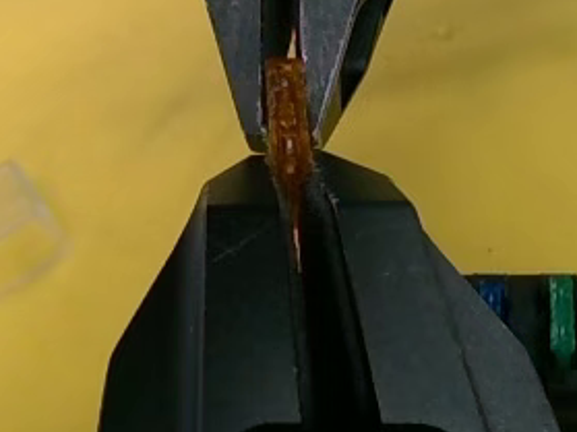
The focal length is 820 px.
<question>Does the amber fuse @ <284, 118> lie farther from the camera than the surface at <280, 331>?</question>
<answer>yes</answer>
